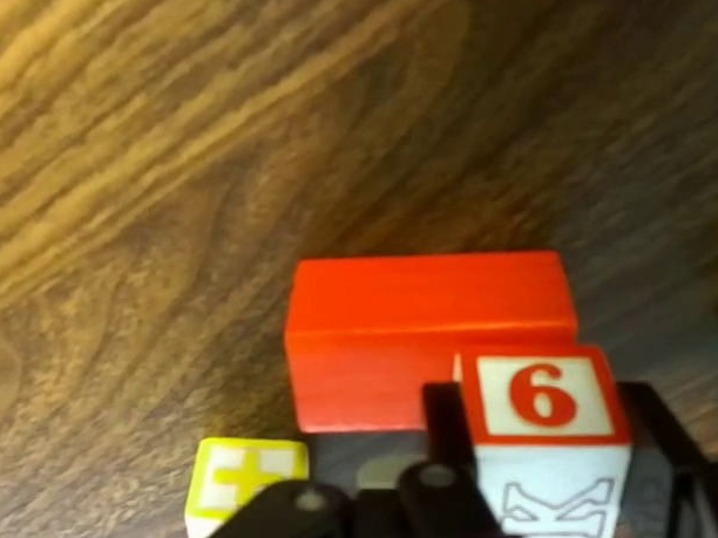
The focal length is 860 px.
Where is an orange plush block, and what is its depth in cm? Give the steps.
Position in the image: (385, 311)
Opposite edges: (285, 347), (575, 336)
Apparent span = √((575 − 285)² + (347 − 336)²) = 290 px
Real span ≈ 5.9 cm
Depth = focal length × real span / apparent span = 860 × 5.9 / 290 = 17.5 cm
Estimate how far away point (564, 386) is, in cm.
15.7
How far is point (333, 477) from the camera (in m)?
0.243
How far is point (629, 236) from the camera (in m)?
0.193
